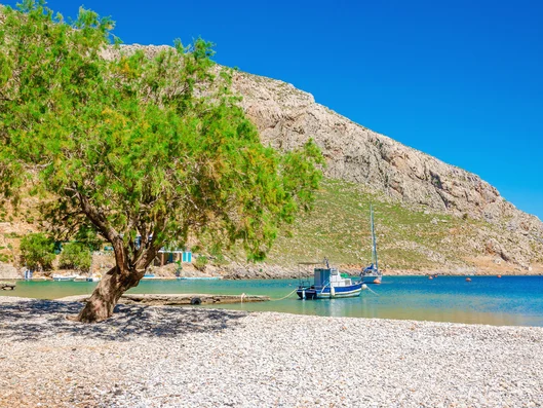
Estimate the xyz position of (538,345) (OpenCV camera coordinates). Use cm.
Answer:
(839, 445, 1513)

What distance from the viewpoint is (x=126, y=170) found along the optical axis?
1195 centimetres

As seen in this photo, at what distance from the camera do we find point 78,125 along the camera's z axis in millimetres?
12549

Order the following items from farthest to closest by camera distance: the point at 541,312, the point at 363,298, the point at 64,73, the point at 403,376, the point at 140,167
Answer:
the point at 363,298, the point at 541,312, the point at 64,73, the point at 140,167, the point at 403,376

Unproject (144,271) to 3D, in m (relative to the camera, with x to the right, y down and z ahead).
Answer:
(-4.53, 2.41, 17.34)

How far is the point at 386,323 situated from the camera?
1990 cm

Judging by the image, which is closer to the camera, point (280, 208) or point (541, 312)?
point (280, 208)

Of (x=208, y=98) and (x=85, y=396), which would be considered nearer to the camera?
(x=85, y=396)

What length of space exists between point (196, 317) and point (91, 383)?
427 inches

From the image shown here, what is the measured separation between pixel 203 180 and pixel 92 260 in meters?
63.8

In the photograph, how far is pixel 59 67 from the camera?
14870 millimetres

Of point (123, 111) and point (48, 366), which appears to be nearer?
point (48, 366)

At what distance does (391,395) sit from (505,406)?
6.24 ft

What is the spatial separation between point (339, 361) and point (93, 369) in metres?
5.71

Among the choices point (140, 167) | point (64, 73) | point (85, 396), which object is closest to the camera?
point (85, 396)

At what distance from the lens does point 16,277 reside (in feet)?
208

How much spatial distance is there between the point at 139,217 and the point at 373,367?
7.85 metres

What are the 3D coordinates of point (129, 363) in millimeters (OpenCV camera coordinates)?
(-3246, 3646, 11178)

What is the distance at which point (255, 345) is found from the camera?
1399 centimetres

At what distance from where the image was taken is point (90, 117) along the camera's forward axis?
13.3 m

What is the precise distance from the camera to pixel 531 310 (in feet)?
118

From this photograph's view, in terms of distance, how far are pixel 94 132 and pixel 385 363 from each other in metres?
9.36

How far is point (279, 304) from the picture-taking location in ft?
115
